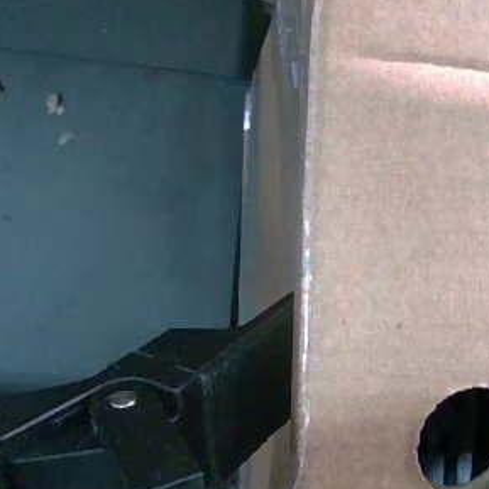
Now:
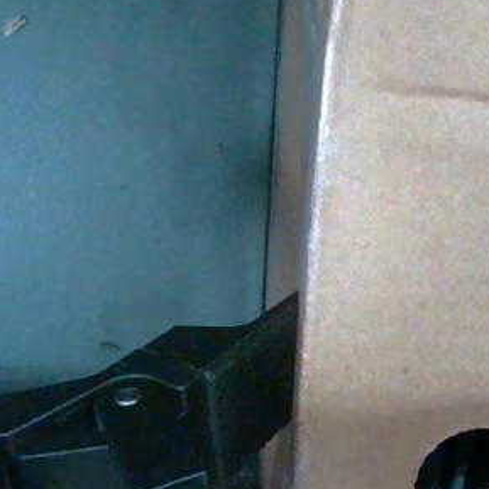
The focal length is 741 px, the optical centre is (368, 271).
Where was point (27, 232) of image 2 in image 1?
[64, 278]
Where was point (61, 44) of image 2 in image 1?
[98, 151]
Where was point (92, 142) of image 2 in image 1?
[114, 216]
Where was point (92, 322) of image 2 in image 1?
[105, 344]
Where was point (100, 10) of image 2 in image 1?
[126, 129]
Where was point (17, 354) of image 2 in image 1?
[49, 367]
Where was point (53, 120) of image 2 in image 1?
[88, 201]
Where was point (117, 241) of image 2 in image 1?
[127, 285]
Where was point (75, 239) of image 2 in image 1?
[97, 283]
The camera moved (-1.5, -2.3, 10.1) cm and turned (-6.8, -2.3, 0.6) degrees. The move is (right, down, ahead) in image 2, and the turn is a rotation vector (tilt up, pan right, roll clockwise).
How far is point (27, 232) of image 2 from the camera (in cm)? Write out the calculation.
In image 1: (64, 278)
Lens distortion: small
With the camera's turn undone = (64, 278) rotated by (6.8, 2.3, -0.6) degrees = (96, 193)
Disparity in x = 96 - 27 = 69 px
Pixels from centre = 96 - 368 = -272 px
Depth = (focal length * move right - pixels from centre * move ahead) / disparity = (741 * (-1.5) - (-272) * 10.1) / 69 = (-1111.5 - (-2747.2)) / 69 = 1635.7 / 69 = 23.7 cm
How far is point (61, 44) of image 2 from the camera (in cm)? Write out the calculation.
In image 1: (98, 151)
Lens distortion: small
With the camera's turn undone = (98, 151) rotated by (6.8, 2.3, -0.6) degrees = (123, 64)
Disparity in x = 123 - 61 = 62 px
Pixels from centre = 123 - 368 = -245 px
Depth = (focal length * move right - pixels from centre * move ahead) / disparity = (741 * (-1.5) - (-245) * 10.1) / 62 = (-1111.5 - (-2474.5)) / 62 = 1363 / 62 = 22.0 cm
